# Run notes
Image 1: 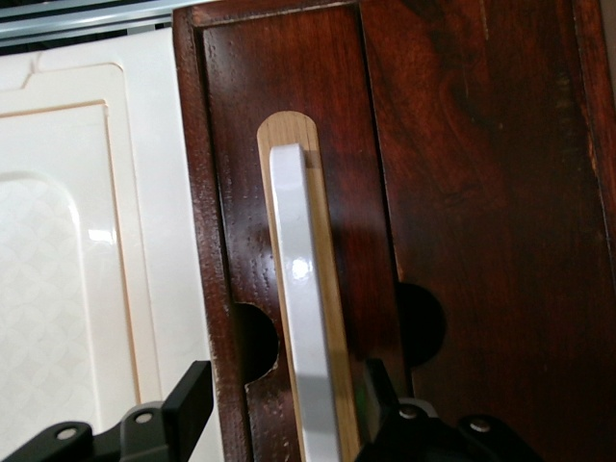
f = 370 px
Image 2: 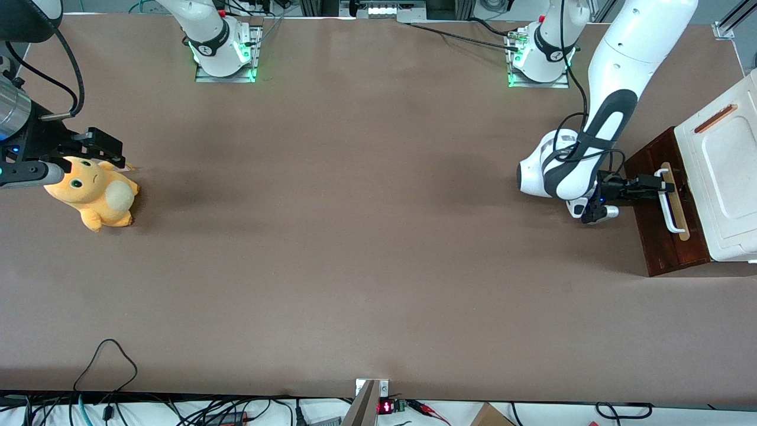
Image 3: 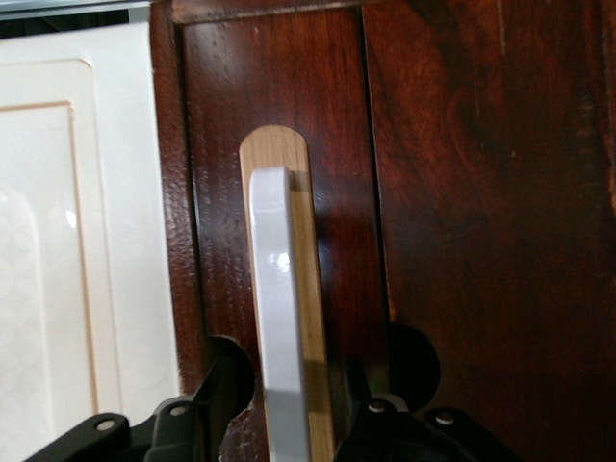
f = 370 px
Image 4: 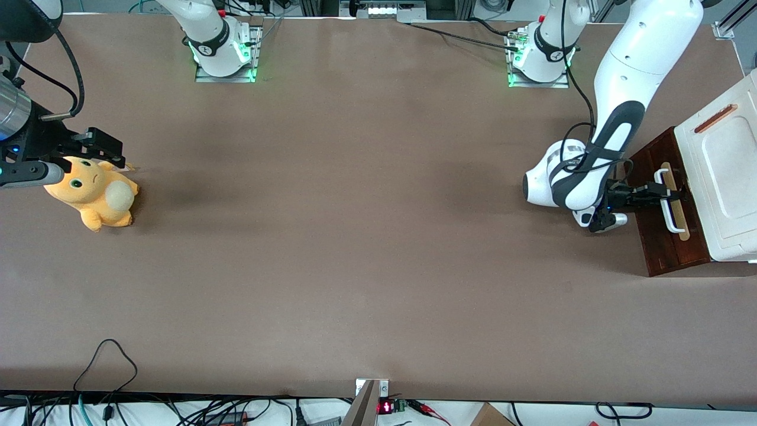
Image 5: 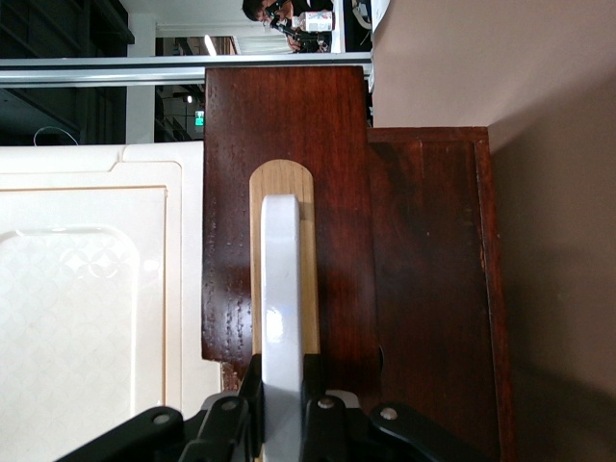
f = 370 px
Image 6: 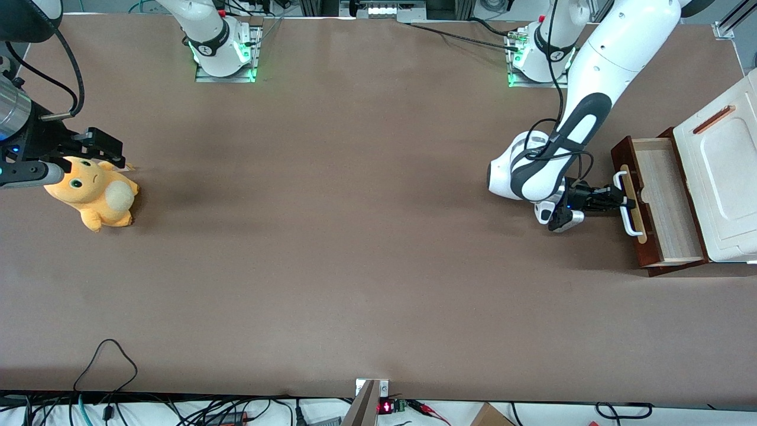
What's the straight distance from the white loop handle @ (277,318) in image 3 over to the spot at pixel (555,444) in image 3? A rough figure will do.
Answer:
The straight-line distance between the white loop handle @ (277,318) in image 3 and the spot at pixel (555,444) in image 3 is 0.13 m.
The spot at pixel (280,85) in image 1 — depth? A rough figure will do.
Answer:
The spot at pixel (280,85) in image 1 appears at a camera distance of 0.18 m.
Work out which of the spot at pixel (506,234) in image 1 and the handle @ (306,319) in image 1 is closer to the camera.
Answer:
Measured from the camera, the closer of the spot at pixel (506,234) in image 1 and the handle @ (306,319) in image 1 is the handle @ (306,319) in image 1.
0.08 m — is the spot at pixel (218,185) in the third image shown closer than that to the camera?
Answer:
No
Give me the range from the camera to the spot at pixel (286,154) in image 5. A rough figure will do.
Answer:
The spot at pixel (286,154) in image 5 has a depth from the camera of 0.17 m.
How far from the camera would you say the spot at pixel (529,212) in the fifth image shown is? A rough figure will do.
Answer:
Relative to the camera, the spot at pixel (529,212) in the fifth image shown sits at a depth of 0.23 m.
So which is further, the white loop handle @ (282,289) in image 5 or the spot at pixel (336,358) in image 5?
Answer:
Of the white loop handle @ (282,289) in image 5 and the spot at pixel (336,358) in image 5, the more remote from the camera is the spot at pixel (336,358) in image 5.
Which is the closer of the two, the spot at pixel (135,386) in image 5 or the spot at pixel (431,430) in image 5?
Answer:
Looking at the spot at pixel (135,386) in image 5 and the spot at pixel (431,430) in image 5, what sits nearer the lens is the spot at pixel (431,430) in image 5.
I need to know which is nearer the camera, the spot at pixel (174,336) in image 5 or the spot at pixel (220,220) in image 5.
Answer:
For the spot at pixel (174,336) in image 5 versus the spot at pixel (220,220) in image 5, closer to the camera is the spot at pixel (220,220) in image 5.
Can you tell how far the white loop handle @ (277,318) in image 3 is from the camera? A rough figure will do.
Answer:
The distance from the camera to the white loop handle @ (277,318) in image 3 is 0.13 m.
